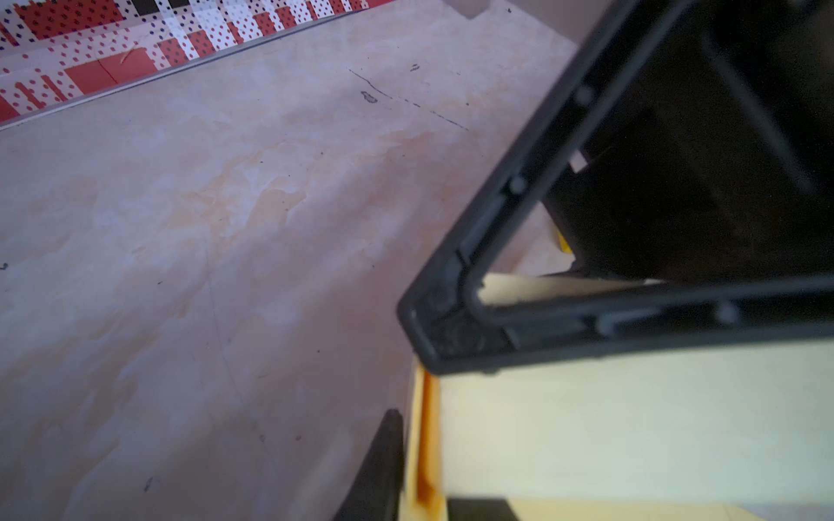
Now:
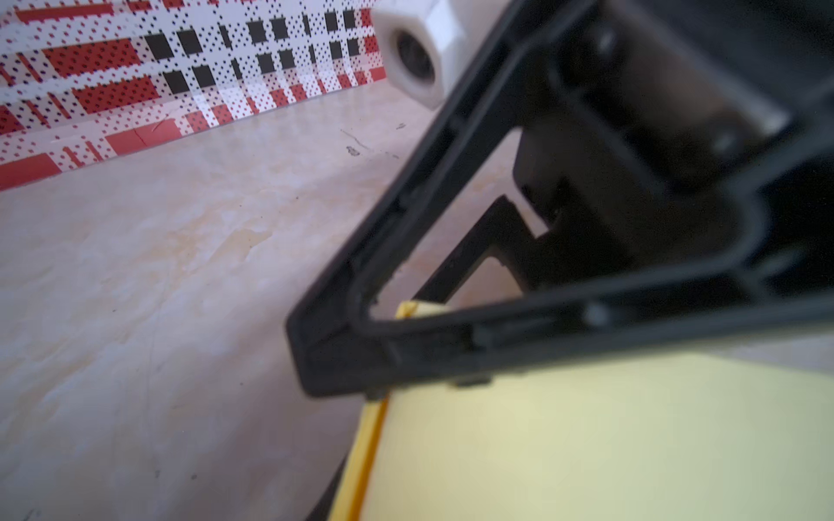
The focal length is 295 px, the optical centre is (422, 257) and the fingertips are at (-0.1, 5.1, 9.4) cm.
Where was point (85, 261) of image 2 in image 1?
[105, 228]
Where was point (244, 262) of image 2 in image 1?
[285, 227]
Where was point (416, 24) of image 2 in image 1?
out of view
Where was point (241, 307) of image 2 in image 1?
[295, 274]
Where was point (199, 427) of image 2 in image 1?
[289, 394]
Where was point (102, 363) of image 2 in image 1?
[167, 338]
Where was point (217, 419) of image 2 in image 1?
[304, 385]
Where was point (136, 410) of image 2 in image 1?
[221, 382]
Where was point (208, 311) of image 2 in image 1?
[262, 280]
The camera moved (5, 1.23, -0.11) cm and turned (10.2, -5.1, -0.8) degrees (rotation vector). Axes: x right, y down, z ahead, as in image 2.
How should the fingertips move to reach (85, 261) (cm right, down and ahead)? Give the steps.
Match in image 1: (105, 228)
Lens distortion: small
With the camera's turn undone = (105, 228) rotated by (-10.2, 5.1, 0.8) degrees = (157, 277)
Parallax in x = 157 - 85 = 72 px
Pixels from centre = 157 - 422 = -265 px
Depth = (focal length × move right - pixels from centre × move ahead) / parallax = (295 × 5 - (-265) × (-0.11)) / 72 = (1475 - 29.15) / 72 = 1445.85 / 72 = 20.1 cm
Right of the camera ≈ -23.2 cm
Down from the camera ≈ 0.3 cm
Offset = (right, down, depth) - fingertips = (-23.2, 0.3, 20.1) - (-0.1, 5.1, 9.4) = (-23.1, -4.8, 10.7) cm
Would the fingertips close on that exact spot? no
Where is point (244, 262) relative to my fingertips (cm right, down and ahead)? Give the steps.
Match in image 1: (285, 227)
Lens distortion: small
With the camera's turn undone = (285, 227) rotated by (-10.2, 5.1, 0.8) degrees = (316, 278)
Parallax in x = 316 - 244 = 72 px
Pixels from centre = 316 - 422 = -106 px
Depth = (focal length × move right - pixels from centre × move ahead) / parallax = (295 × 5 - (-106) × (-0.11)) / 72 = (1475 - 11.66) / 72 = 1463.34 / 72 = 20.3 cm
Right of the camera = (x - centre x) × depth / focal length = (244 - 422) × 20.3 / 295 = -12.2 cm
Down from the camera = (y - centre y) × depth / focal length = (262 - 257) × 20.3 / 295 = 0.3 cm
Offset = (right, down, depth) - fingertips = (-12.2, 0.3, 20.3) - (-0.1, 5.1, 9.4) = (-12.1, -4.8, 10.9) cm
Would the fingertips close on that exact spot? no
